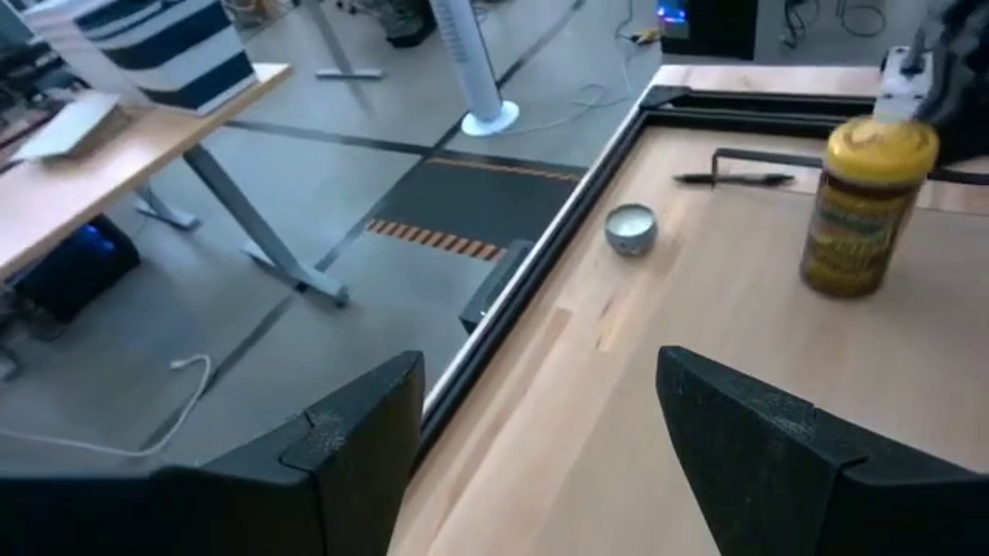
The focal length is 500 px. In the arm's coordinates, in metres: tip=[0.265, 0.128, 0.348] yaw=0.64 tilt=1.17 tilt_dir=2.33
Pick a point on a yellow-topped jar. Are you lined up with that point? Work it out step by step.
Yellow-topped jar: at (881, 156)
Going straight down, the gripper lands: below the image
Error right in the image: about 0.171 m
Error up in the image: about 0.166 m
Image right, in the arm's axes = (cos(yaw), sin(yaw)) = (cos(0.64), sin(0.64)) = (0.802, 0.597)
Image up, in the arm's axes = (-sin(yaw), cos(yaw)) = (-0.597, 0.802)
Move = error right * image right + error up * image up = 0.171 * (0.802, 0.597) + 0.166 * (-0.597, 0.802) = (0.038, 0.235) m
Goal = tip + move = (0.265, 0.128) + (0.038, 0.235) = (0.303, 0.363) m
Distance to move = sqrt(0.038^2 + 0.235^2) = 0.238 m
Lined up (within 0.02 m)? 0.238 >= 0.02, so no
